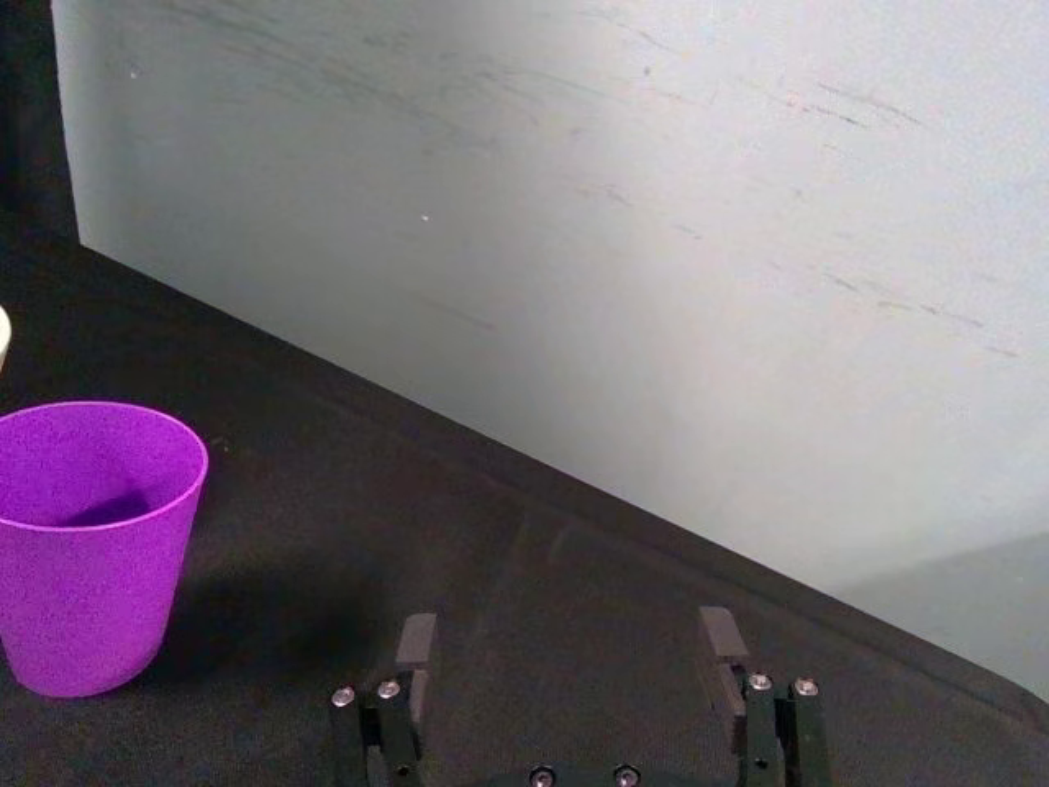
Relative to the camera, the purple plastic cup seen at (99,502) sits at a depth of 9.5 in.
